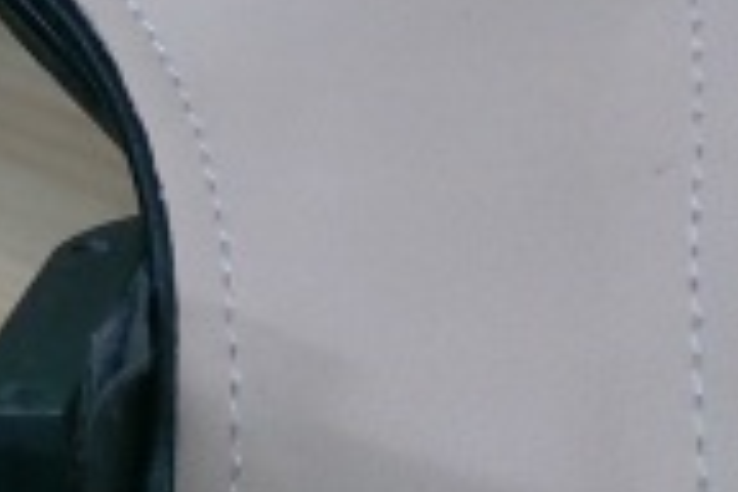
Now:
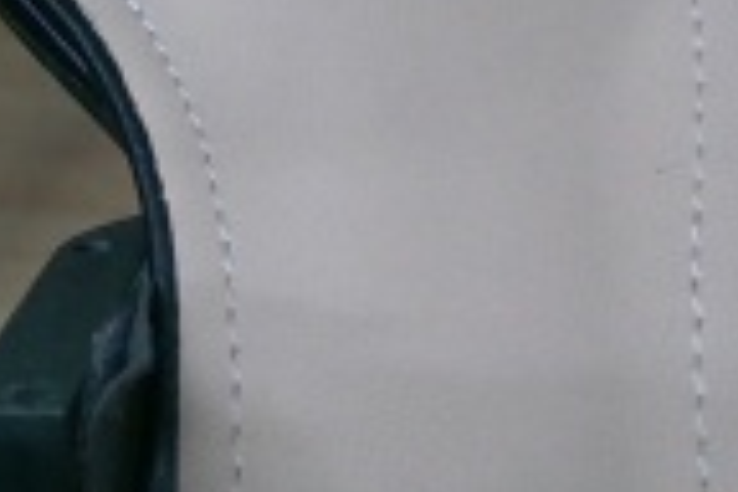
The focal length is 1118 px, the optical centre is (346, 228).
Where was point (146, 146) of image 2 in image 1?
on the gripper
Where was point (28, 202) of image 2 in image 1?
out of view
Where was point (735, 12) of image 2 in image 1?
moved
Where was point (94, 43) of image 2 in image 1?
on the gripper
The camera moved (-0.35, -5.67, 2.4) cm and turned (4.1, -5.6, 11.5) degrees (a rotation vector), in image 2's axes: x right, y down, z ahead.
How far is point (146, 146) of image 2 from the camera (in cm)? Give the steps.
Same point in image 1: it moves with the camera, so can't triangulate
Depth ≈ 8.4 cm
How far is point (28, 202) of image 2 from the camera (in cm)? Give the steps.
Same point in image 1: out of view, so can't triangulate
Depth ≈ 23.8 cm
